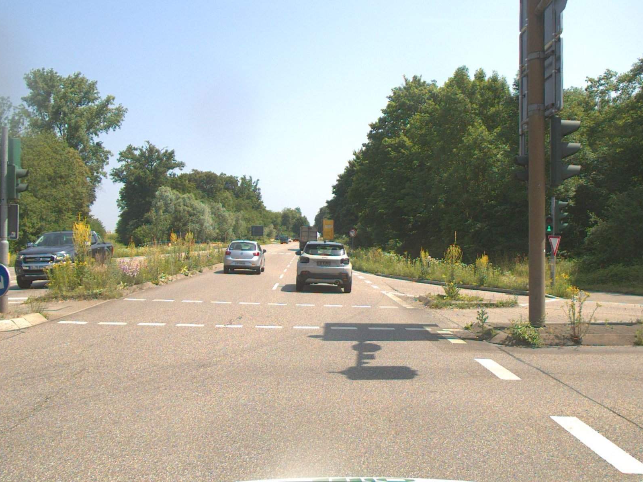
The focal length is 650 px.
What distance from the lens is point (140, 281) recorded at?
19.1 meters

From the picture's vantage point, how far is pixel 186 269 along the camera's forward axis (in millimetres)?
26267

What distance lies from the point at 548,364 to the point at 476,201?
96.1ft

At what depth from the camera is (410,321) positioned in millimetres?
13420

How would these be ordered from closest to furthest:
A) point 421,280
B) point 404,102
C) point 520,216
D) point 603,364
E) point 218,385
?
point 218,385
point 603,364
point 421,280
point 520,216
point 404,102

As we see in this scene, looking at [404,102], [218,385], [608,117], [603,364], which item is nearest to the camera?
[218,385]

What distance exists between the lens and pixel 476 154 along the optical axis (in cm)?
3671

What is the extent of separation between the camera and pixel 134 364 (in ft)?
26.6

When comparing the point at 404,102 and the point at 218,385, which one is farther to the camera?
the point at 404,102

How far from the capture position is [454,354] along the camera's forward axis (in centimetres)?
929

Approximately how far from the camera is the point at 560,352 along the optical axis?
9734 mm

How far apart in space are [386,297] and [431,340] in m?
9.10

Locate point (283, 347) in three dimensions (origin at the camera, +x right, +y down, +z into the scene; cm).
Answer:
(-57, 152, 971)

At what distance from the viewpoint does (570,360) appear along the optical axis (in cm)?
905

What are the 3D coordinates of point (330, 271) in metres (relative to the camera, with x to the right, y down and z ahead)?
(0.28, 0.88, 19.56)

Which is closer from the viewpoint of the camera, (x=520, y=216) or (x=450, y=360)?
(x=450, y=360)

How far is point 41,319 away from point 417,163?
35991 mm

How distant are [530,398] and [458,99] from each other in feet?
113

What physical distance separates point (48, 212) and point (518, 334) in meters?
74.2

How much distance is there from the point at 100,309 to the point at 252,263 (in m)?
13.7

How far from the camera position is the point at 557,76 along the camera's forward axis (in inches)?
436

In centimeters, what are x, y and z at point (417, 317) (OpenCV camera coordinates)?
(212, 160, 1433)
